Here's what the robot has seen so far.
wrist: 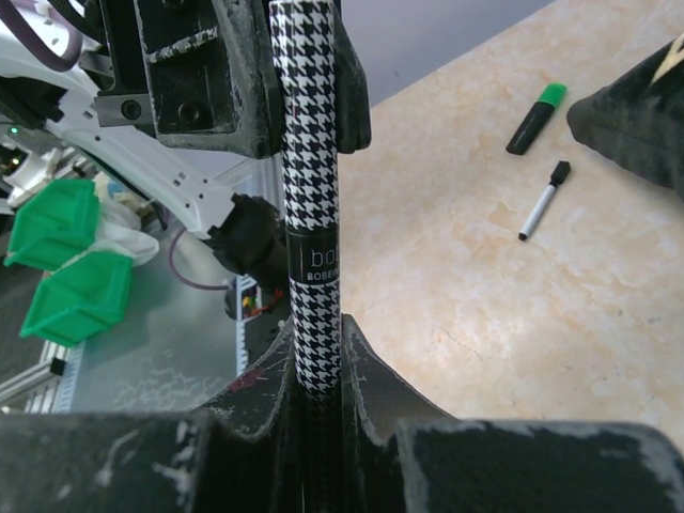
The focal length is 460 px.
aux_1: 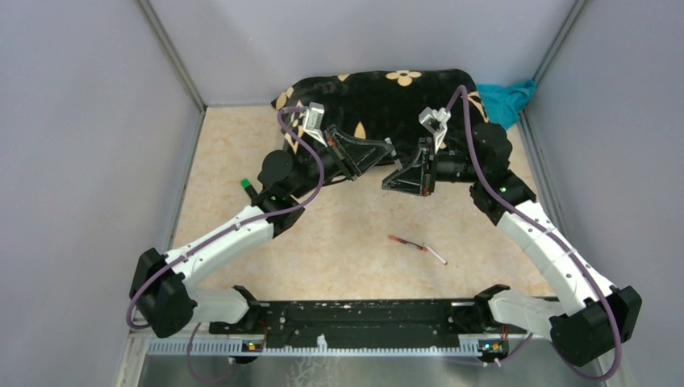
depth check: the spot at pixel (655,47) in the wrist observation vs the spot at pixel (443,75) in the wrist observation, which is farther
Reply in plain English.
It would be the spot at pixel (443,75) in the wrist observation.
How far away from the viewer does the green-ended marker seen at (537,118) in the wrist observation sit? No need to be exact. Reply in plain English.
Approximately 57 cm.
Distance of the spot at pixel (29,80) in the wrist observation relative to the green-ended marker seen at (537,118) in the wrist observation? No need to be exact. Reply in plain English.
About 54 cm apart.
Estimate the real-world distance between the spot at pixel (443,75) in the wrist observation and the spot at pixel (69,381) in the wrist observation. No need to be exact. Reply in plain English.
About 80 cm apart.
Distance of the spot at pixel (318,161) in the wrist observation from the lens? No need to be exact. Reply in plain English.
It's roughly 8 cm from the lens.
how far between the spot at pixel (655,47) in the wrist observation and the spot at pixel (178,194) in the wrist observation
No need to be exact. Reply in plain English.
Somewhere around 59 cm.
